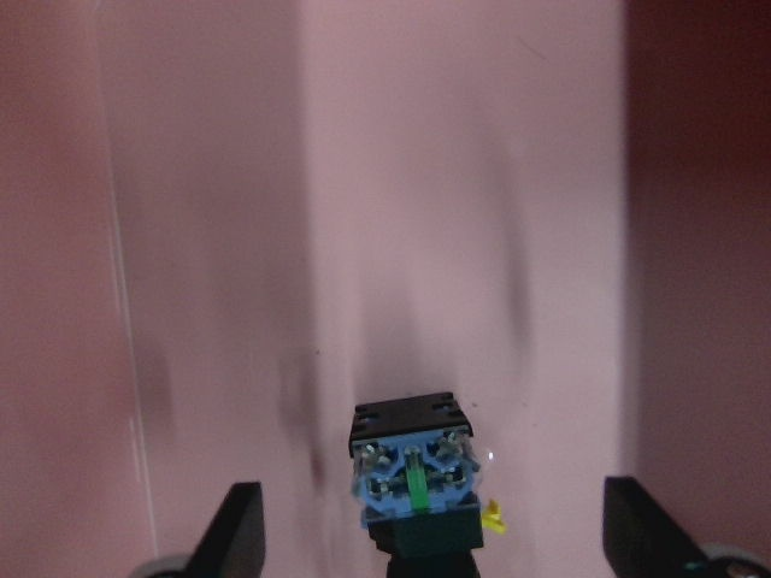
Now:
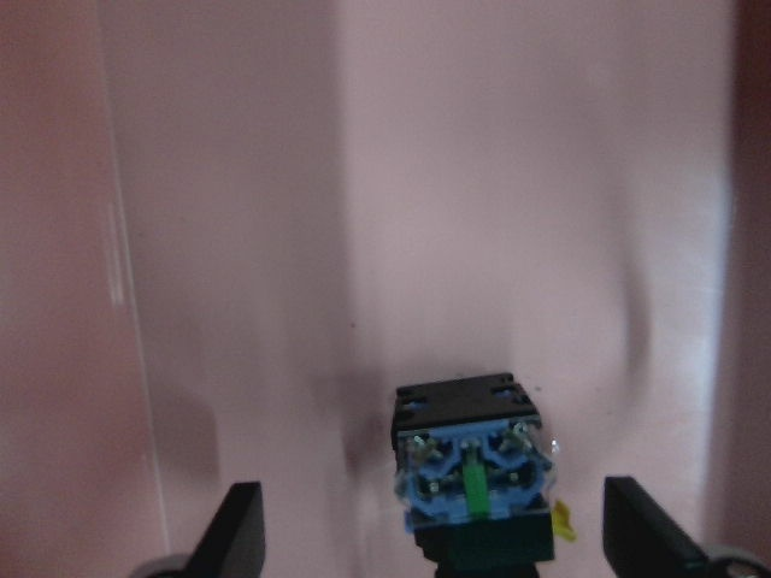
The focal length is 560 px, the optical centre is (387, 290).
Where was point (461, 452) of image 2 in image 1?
[405, 457]
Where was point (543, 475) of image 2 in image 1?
[473, 475]
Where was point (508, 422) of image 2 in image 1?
[443, 431]
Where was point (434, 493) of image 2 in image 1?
[383, 492]
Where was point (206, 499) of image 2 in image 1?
[190, 502]
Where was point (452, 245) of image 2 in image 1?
[401, 284]
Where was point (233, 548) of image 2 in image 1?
on the gripper
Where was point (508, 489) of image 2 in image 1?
[445, 488]
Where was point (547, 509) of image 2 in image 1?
[477, 504]
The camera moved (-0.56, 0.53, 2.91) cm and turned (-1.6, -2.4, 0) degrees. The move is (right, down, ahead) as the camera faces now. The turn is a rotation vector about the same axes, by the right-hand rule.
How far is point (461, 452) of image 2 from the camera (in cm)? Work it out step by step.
Match in image 1: (405, 457)
Lens distortion: small
Without the rotation = (405, 457) rotated by (1.6, 2.4, 0) degrees = (428, 440)
Parallax in x = 428 - 461 = -33 px
Pixels from centre = 428 - 387 = 41 px
Depth = (focal length * move right - pixels from centre * move ahead) / parallax = (560 * (-0.56) - 41 * 2.91) / (-33) = (-313.6 - 119.31) / (-33) = -432.91 / (-33) = 13.1 cm
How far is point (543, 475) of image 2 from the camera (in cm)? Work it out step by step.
Match in image 1: (473, 475)
Lens distortion: small
Without the rotation = (473, 475) rotated by (1.6, 2.4, 0) degrees = (496, 459)
Parallax in x = 496 - 543 = -47 px
Pixels from centre = 496 - 387 = 109 px
Depth = (focal length * move right - pixels from centre * move ahead) / parallax = (560 * (-0.56) - 109 * 2.91) / (-47) = (-313.6 - 317.19) / (-47) = -630.79 / (-47) = 13.4 cm
